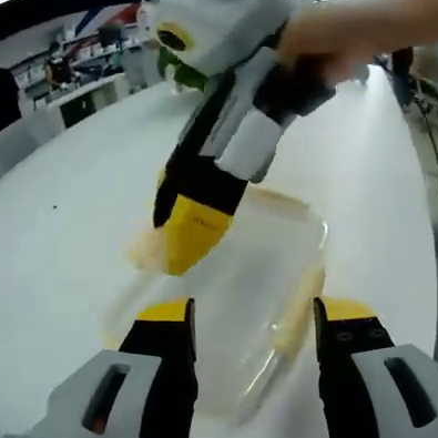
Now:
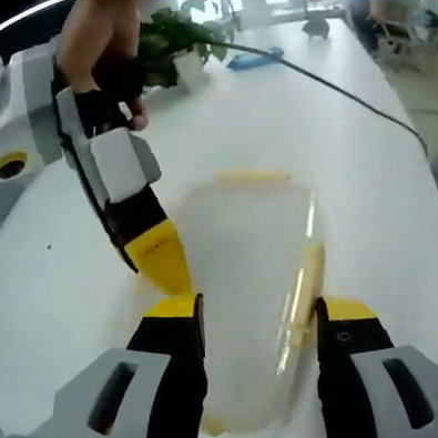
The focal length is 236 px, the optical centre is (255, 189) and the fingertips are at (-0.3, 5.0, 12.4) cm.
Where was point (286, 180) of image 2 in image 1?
[305, 208]
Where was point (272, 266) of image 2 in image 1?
[274, 280]
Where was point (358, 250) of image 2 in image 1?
[354, 283]
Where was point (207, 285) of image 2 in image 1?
[205, 288]
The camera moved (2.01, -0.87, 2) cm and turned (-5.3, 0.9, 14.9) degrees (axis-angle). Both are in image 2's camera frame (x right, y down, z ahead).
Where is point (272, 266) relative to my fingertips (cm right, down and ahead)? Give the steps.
In image 1: (274, 280)
Lens distortion: too large to triangulate
Depth ≈ 20.4 cm
Right of the camera ≈ 1.5 cm
Down from the camera ≈ 6.9 cm
From the fingertips = (right, down, depth) - fingertips = (1.5, 6.9, 20.4) - (-0.3, 5.0, 12.4) = (1.8, 1.9, 8.0) cm
Between the fingers? no
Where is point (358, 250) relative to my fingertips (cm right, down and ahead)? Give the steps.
In image 1: (354, 283)
Lens distortion: too large to triangulate
Depth ≈ 19.2 cm
Right of the camera ≈ 9.3 cm
Down from the camera ≈ 5.4 cm
From the fingertips = (right, down, depth) - fingertips = (9.3, 5.4, 19.2) - (-0.3, 5.0, 12.4) = (9.6, 0.4, 6.8) cm
Between the fingers? no
